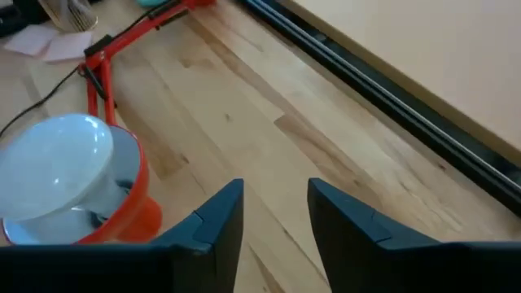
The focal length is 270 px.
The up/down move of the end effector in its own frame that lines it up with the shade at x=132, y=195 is 5.4 centimeters down.
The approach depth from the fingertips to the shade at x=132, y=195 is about 8.7 centimeters.
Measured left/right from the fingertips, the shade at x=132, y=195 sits 11.1 centimeters to the left.
